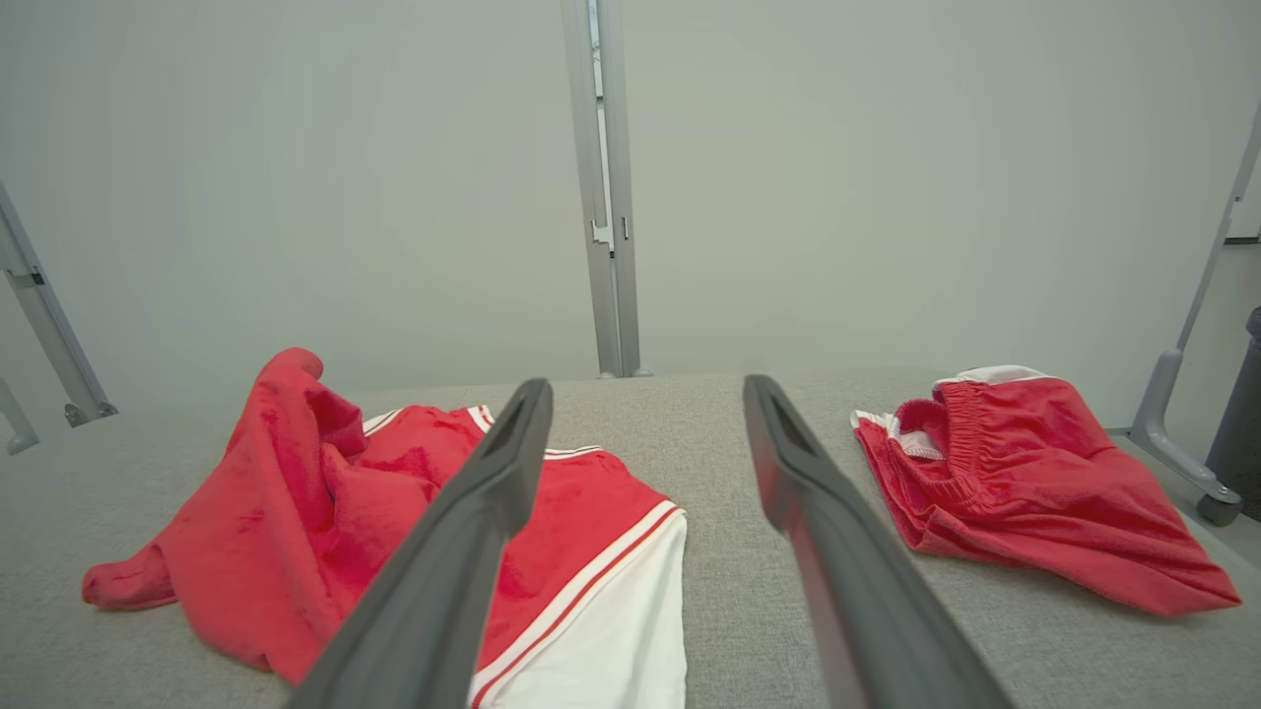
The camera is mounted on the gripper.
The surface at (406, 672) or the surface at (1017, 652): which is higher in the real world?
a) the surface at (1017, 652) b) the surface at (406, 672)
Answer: b
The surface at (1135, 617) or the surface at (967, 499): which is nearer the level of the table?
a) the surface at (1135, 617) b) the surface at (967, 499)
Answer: a
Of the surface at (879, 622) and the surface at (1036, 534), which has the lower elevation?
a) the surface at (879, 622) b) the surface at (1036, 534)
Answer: b
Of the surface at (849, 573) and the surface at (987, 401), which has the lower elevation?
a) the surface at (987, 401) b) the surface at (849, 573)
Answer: a
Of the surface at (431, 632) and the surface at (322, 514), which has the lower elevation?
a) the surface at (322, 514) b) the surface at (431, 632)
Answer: a
